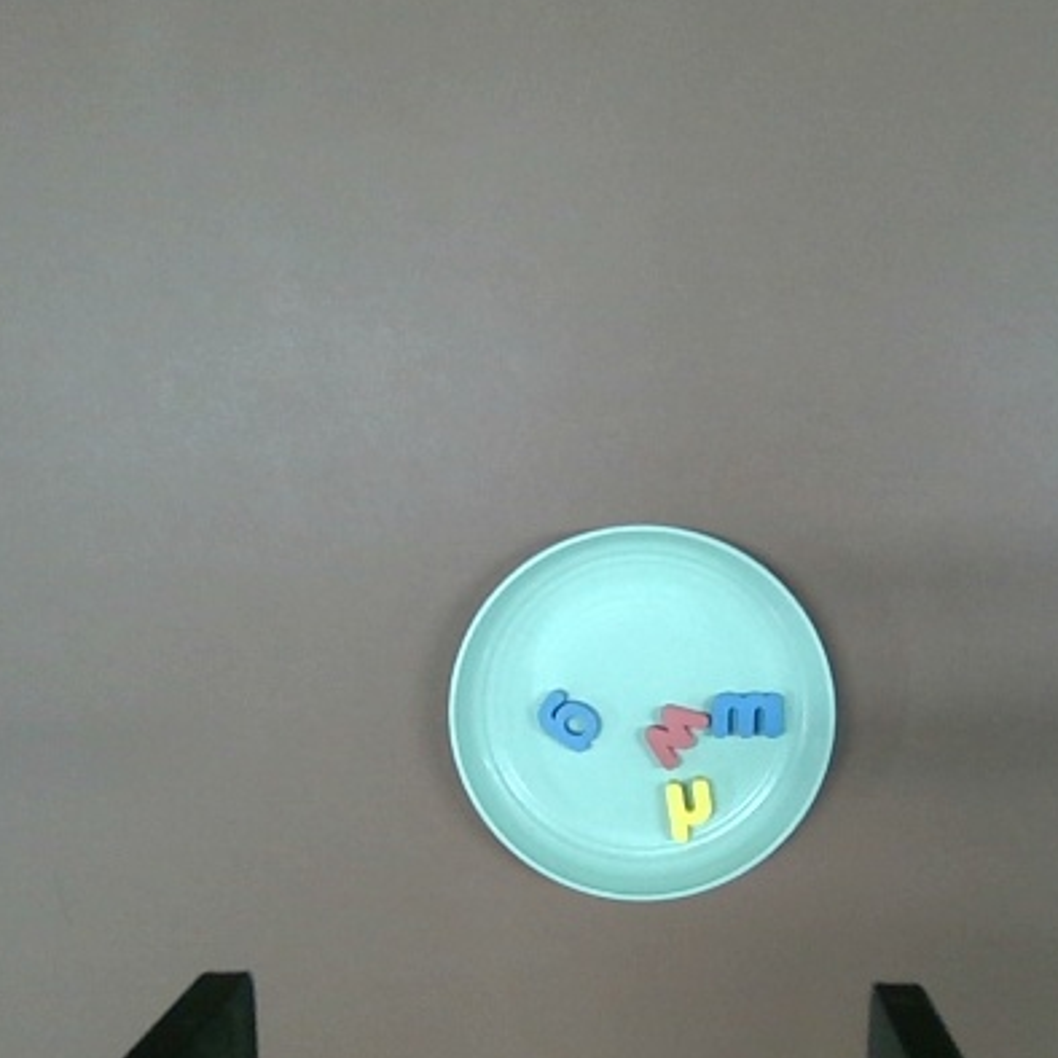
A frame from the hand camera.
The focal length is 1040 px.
> Width across the blue plate, please. A rough figure will do. Tell me briefly.
Measured across, the blue plate comes to 0.20 m.
